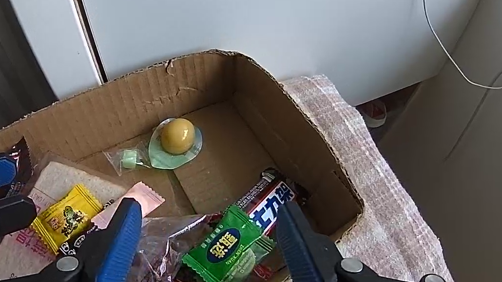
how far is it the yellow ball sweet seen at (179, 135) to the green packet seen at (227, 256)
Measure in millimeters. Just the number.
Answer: 105
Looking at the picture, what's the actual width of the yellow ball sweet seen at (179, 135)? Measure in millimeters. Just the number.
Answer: 27
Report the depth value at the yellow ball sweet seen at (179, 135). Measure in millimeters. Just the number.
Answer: 231
